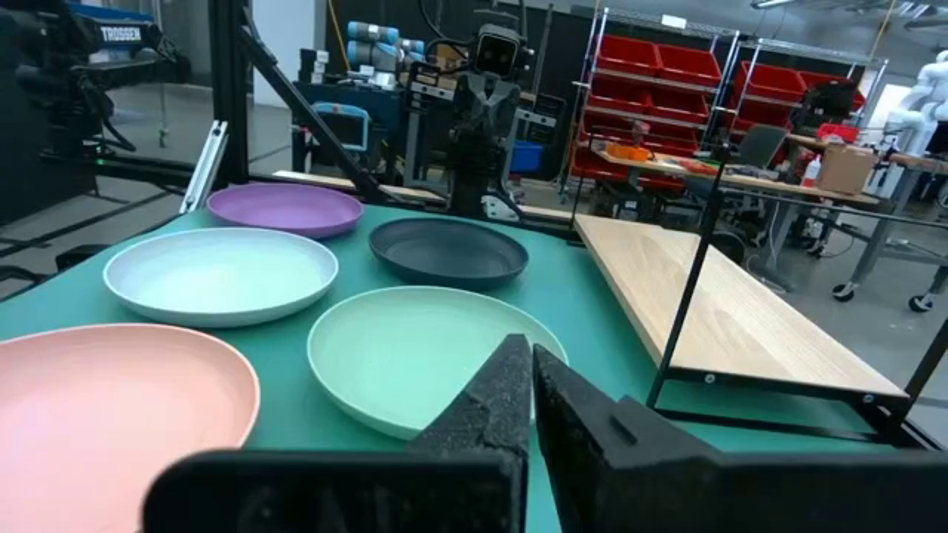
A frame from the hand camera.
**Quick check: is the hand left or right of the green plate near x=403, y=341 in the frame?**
Right

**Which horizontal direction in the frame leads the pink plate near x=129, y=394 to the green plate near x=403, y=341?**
Right

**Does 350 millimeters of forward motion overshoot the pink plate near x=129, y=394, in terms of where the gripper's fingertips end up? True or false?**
True

